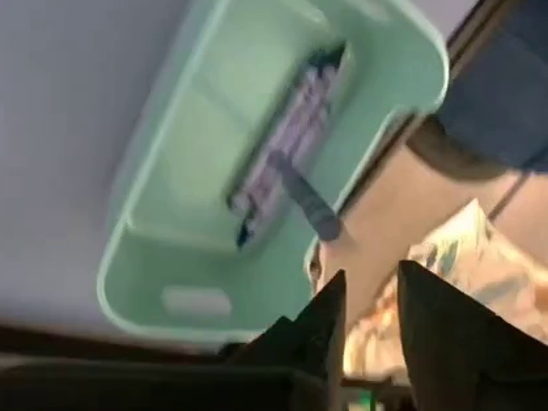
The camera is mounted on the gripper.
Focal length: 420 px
**Question:** Pick the farther one: the teal tray at (226, 162) or pixel (230, 348).
**Answer:** pixel (230, 348)

**Question:** Depth of pixel (9, 13) from the viewer? A rough figure will do.
**Answer:** 156 mm

**Question:** How far is pixel (237, 147) to the teal tray at (226, 162)? A rough figure will do.
**Answer:** 9 mm

**Question:** Which is farther from the spot the photo was taken from, pixel (73, 296) or pixel (72, 181)?
**Answer:** pixel (73, 296)

**Question:** Report the depth value at pixel (359, 68). A rough figure will do.
**Answer:** 206 mm

